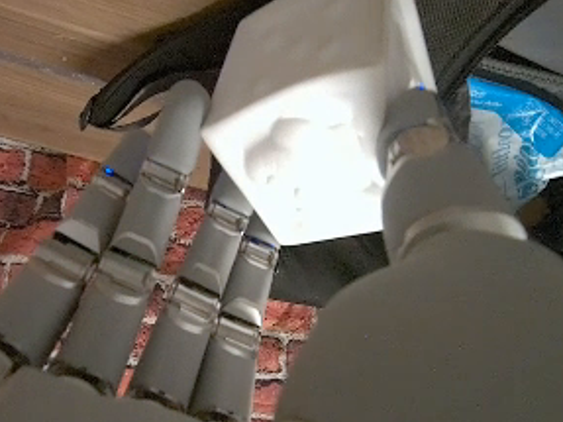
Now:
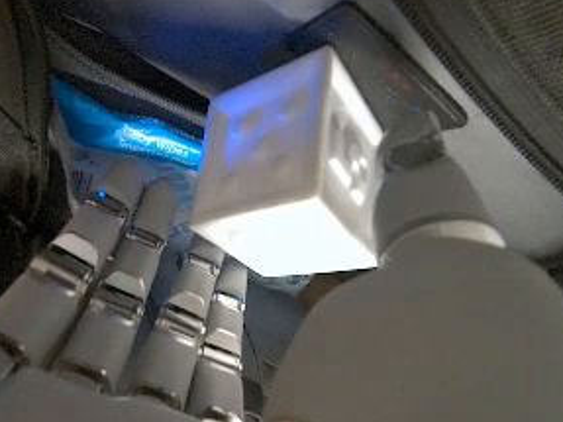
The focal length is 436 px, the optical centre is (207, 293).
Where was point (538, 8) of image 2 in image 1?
out of view
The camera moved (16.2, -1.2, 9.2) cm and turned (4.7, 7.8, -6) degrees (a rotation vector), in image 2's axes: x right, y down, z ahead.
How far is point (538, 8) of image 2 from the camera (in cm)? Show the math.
Match in image 1: out of view, so can't triangulate
Depth by eye: about 9.9 cm
